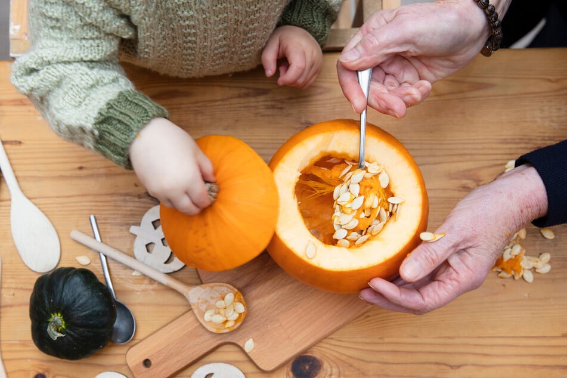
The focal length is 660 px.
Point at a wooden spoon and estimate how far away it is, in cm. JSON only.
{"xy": [192, 293], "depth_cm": 72.5}
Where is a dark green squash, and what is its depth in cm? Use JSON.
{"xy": [71, 313], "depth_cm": 68.0}
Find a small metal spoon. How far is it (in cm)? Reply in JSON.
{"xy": [122, 310], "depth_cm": 73.0}
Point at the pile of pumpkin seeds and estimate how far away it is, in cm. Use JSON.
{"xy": [361, 204], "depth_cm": 65.5}
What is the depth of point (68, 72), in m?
0.60
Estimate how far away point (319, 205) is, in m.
0.71
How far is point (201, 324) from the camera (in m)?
0.73
